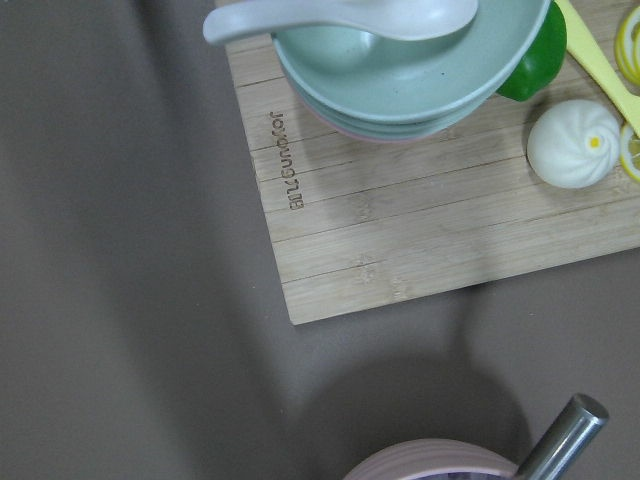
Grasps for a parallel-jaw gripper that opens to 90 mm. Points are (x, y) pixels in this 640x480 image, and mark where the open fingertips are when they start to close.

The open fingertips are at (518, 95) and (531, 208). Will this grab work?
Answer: No

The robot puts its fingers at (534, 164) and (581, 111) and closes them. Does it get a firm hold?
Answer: No

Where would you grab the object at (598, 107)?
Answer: [[558, 88], [572, 201]]

